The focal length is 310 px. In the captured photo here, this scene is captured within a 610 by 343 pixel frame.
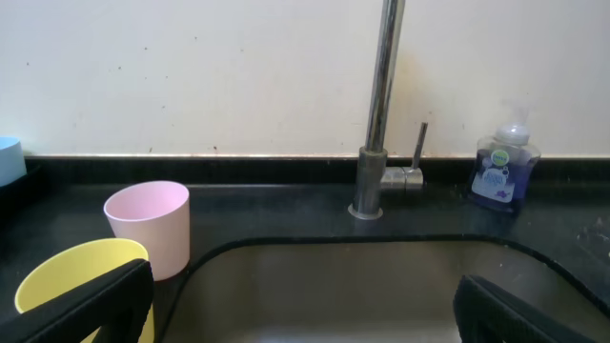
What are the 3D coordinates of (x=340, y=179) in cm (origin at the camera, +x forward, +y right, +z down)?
(43.9, 5.0, 0.6)

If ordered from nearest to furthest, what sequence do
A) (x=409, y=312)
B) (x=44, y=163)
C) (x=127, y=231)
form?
(x=127, y=231), (x=409, y=312), (x=44, y=163)

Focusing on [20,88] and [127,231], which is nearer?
[127,231]

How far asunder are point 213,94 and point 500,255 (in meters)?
0.395

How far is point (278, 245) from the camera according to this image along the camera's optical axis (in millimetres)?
335

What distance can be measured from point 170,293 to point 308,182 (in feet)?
0.754

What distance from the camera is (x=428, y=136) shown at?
1.456ft

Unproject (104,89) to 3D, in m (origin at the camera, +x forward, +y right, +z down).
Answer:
(0.387, -0.252, -0.108)

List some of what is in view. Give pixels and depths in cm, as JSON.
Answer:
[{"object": "pink cup", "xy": [149, 226], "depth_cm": 25.6}, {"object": "yellow cup", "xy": [80, 267], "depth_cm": 23.0}, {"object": "soap bottle", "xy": [504, 169], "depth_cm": 38.6}, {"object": "faucet", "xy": [378, 105], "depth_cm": 33.4}]

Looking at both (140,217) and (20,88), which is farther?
(20,88)

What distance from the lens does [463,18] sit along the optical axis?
0.382 metres

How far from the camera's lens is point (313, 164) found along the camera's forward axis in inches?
16.85

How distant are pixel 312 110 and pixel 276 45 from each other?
91mm

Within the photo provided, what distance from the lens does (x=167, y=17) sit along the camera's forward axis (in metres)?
0.358

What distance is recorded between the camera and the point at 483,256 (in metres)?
0.355

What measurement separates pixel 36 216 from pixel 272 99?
1.031 feet

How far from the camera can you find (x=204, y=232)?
34.2cm

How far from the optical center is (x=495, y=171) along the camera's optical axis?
15.47 inches
